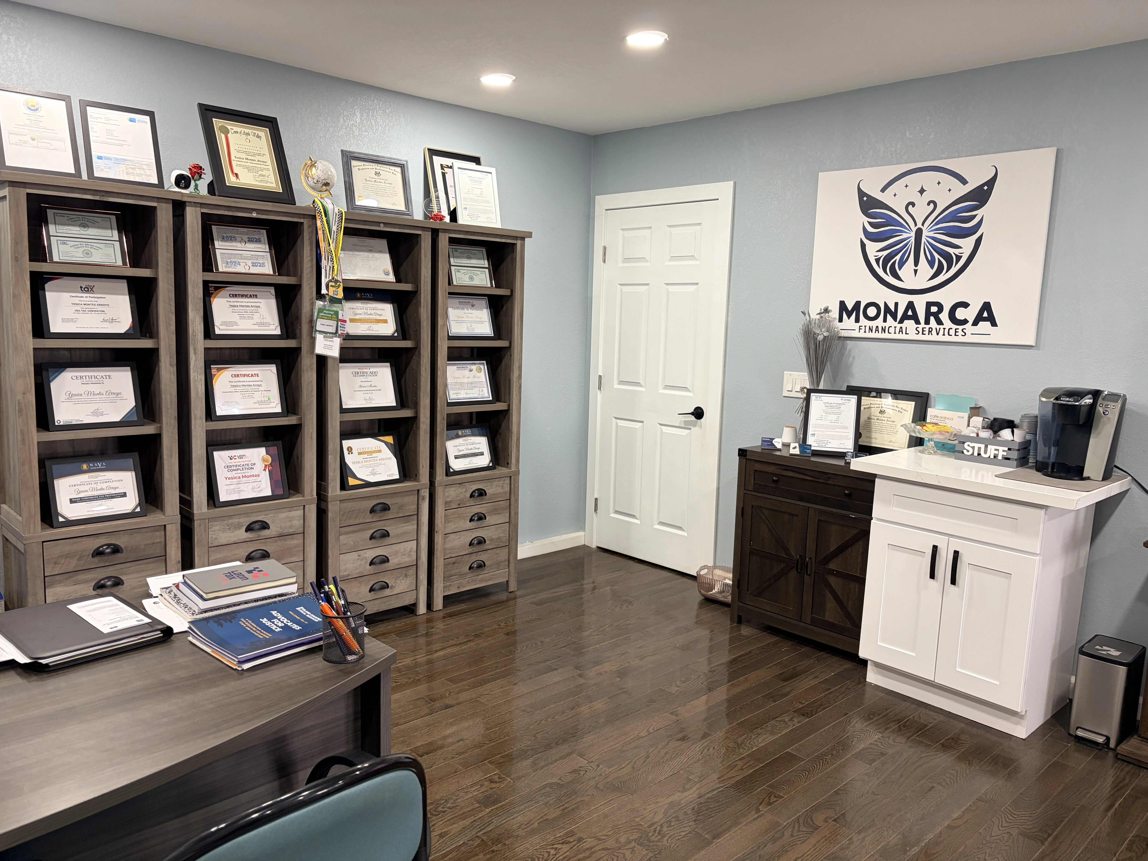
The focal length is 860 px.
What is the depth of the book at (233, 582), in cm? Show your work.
Opposite edges: (190, 587), (288, 570)
Physical span ≈ 23.2 cm
Span in the image = √((288 - 190)² + (587 - 570)²) = 99 px
Depth = focal length × physical span / span in the image = 860 × 23.2 / 99 = 201.5 cm
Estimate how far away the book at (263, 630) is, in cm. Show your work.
Opposite edges: (193, 642), (320, 611)
Physical span ≈ 27.6 cm
Span in the image = √((320 - 193)² + (642 - 611)²) = 131 px
Depth = focal length × physical span / span in the image = 860 × 27.6 / 131 = 181.2 cm
